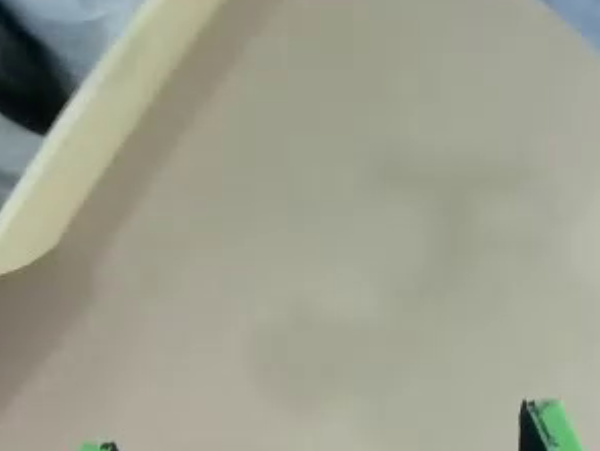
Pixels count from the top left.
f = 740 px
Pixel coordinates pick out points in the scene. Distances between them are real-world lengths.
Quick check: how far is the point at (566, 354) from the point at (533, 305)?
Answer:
3.6 cm.
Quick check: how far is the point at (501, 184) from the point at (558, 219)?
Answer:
3.8 cm.
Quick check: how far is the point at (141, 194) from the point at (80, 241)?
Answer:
4.1 cm.
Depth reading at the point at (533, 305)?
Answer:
38.5 cm.
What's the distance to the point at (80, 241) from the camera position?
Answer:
37.0 cm.
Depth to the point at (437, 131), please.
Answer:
37.4 cm.
